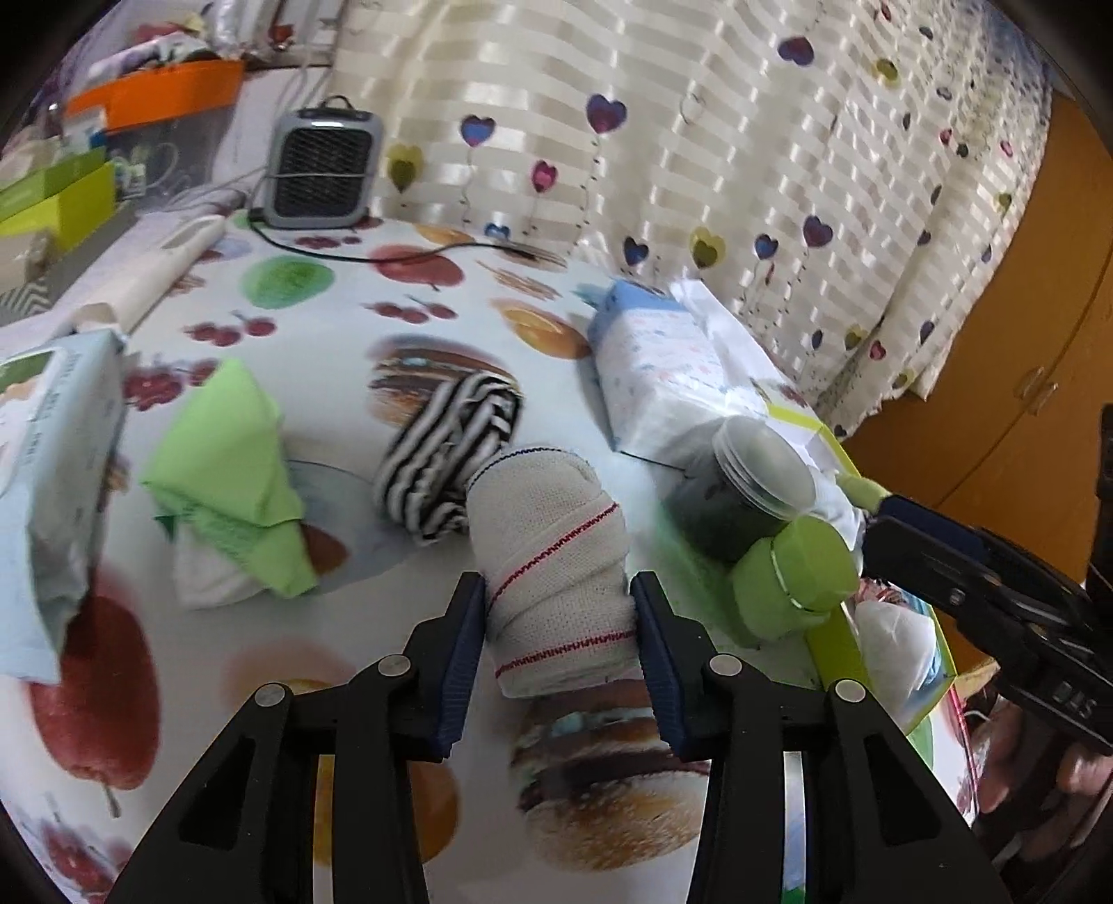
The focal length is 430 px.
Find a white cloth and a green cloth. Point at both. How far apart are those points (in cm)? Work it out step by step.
White cloth: pixel (550, 544), depth ~ 11.4 cm
Green cloth: pixel (218, 466), depth ~ 12.8 cm
Gap in the image plane ~ 13.0 cm
Depth gap = 12.8 - 11.4 = 1.4 cm
Total distance = sqrt(gap in the image plane**2 + depth gap**2) = sqrt(13.0**2 + 1.4**2) = 13.1 cm
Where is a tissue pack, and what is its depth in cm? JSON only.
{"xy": [666, 387], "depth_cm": 22.6}
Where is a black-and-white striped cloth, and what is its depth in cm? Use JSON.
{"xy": [469, 418], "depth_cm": 18.4}
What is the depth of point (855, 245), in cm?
61.5
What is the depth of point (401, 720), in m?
0.07
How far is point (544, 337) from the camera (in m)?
0.33
